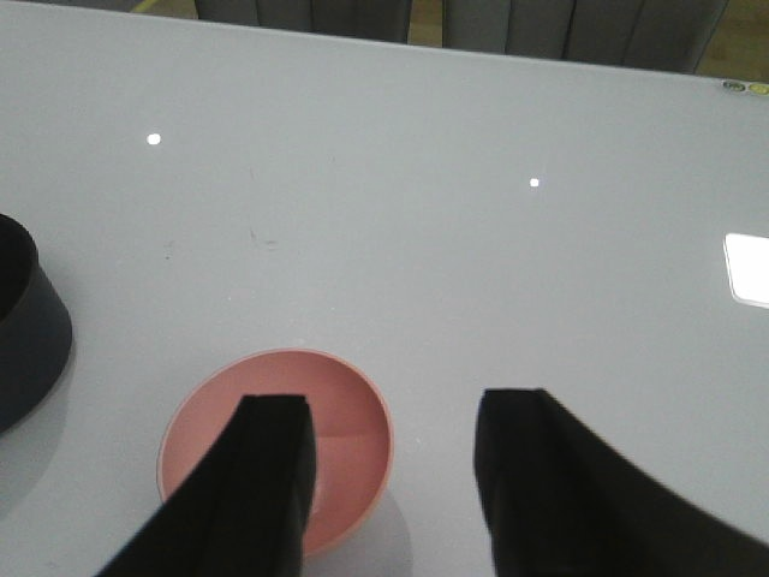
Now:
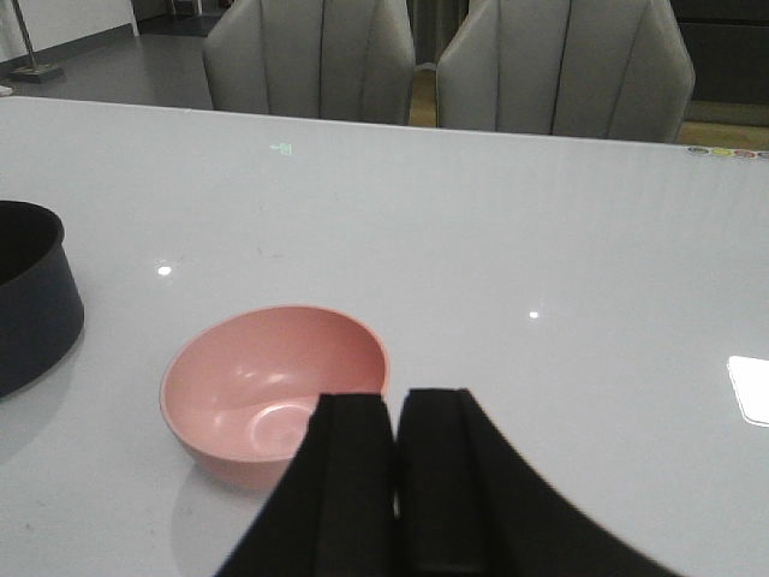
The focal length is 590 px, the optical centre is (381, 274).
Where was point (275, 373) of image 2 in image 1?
hidden
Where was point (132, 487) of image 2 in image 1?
hidden
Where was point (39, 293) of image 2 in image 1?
[19, 338]
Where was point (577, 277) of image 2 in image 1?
[590, 271]
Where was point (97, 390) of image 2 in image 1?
[94, 422]
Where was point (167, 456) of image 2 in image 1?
hidden
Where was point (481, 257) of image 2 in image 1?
[489, 243]
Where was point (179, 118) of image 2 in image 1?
[155, 33]
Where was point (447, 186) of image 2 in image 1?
[455, 140]
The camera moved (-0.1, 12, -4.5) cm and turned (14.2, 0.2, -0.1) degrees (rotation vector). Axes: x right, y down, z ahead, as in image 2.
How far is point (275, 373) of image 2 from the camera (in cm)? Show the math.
Match in image 1: hidden, so can't triangulate
Depth: about 40.6 cm
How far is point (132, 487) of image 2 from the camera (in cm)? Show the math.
Match in image 1: hidden, so can't triangulate
Depth: about 35.6 cm
